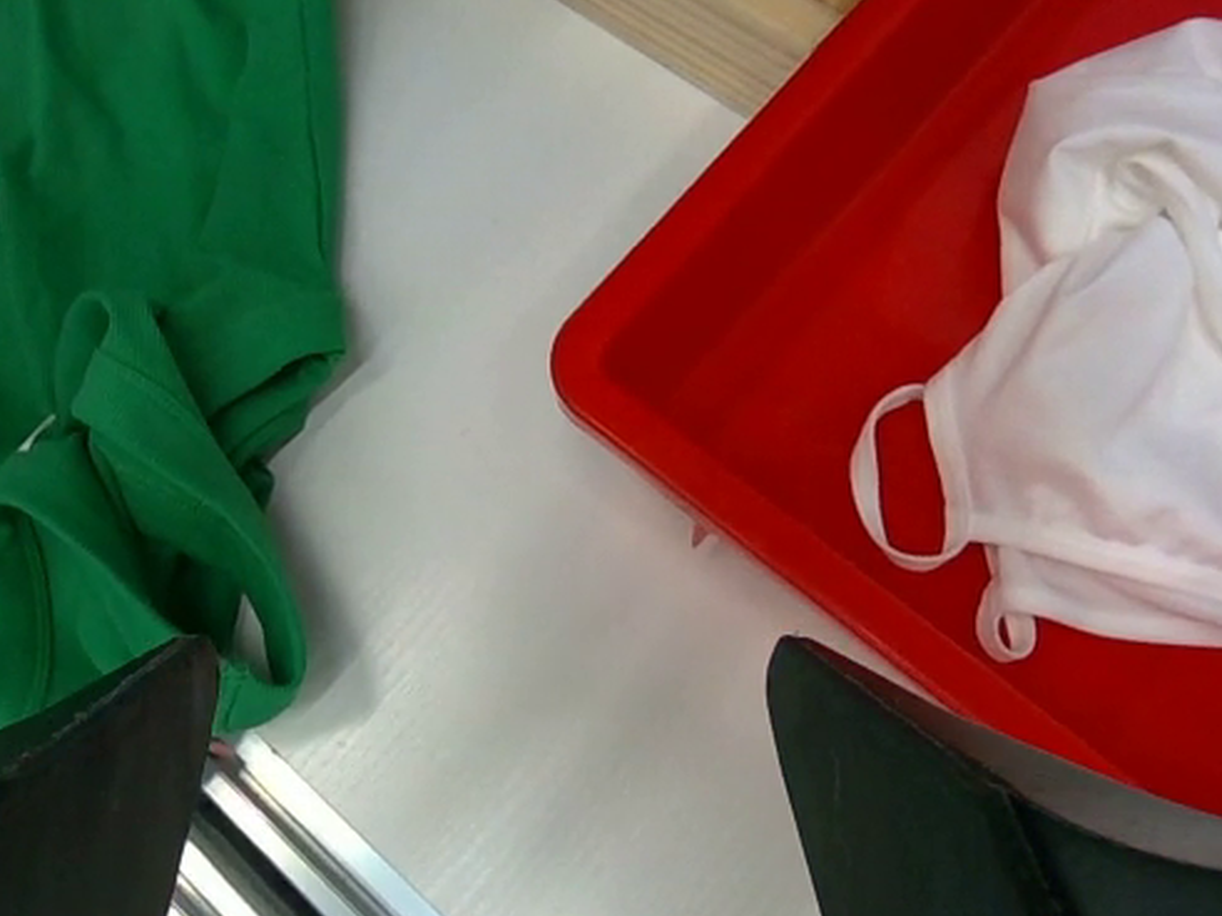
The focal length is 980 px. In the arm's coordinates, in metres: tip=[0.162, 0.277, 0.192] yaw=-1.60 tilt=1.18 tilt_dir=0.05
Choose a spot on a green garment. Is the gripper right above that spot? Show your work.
Green garment: pixel (123, 302)
Going straight down, the gripper lands at: (599, 758)
Gap right in the image: about -0.142 m
Gap up in the image: about 0.142 m
Image right, in the arm's axes = (cos(yaw), sin(yaw)) = (cos(-1.60), sin(-1.60)) = (-0.029, -1.000)
Image up, in the arm's axes = (-sin(yaw), cos(yaw)) = (1.000, -0.029)
Move = gap right * image right + gap up * image up = -0.142 * (-0.029, -1.000) + 0.142 * (1.000, -0.029) = (0.146, 0.138) m
Goal = tip + move = (0.162, 0.277) + (0.146, 0.138) = (0.308, 0.415) m
Length of the move = sqrt(0.146^2 + 0.138^2) = 0.201 m
Lined up (within 0.02 m)? 0.201 >= 0.02, so no
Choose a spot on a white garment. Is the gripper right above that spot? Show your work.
White garment: pixel (1106, 426)
Going straight down, the gripper lands at: (599, 758)
Gap right in the image: about 0.155 m
Gap up in the image: about 0.087 m
Image right, in the arm's axes = (cos(yaw), sin(yaw)) = (cos(-1.60), sin(-1.60)) = (-0.029, -1.000)
Image up, in the arm's axes = (-sin(yaw), cos(yaw)) = (1.000, -0.029)
Move = gap right * image right + gap up * image up = 0.155 * (-0.029, -1.000) + 0.087 * (1.000, -0.029) = (0.083, -0.158) m
Goal = tip + move = (0.162, 0.277) + (0.083, -0.158) = (0.245, 0.119) m
Length of the move = sqrt(0.083^2 + (-0.158)^2) = 0.178 m
Lined up (within 0.02 m)? 0.178 >= 0.02, so no
